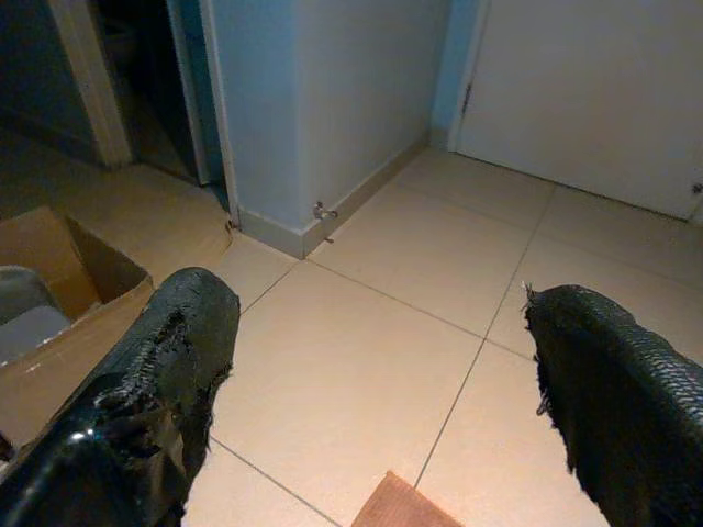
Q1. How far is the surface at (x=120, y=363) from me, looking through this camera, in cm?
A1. 6 centimetres

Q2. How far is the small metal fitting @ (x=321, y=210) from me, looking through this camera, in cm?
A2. 122 centimetres

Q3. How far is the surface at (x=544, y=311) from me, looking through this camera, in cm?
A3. 8 centimetres

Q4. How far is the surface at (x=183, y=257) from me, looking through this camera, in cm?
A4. 120 centimetres

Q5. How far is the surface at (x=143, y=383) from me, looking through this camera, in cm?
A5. 6 centimetres

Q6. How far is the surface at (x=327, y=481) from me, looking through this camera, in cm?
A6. 81 centimetres

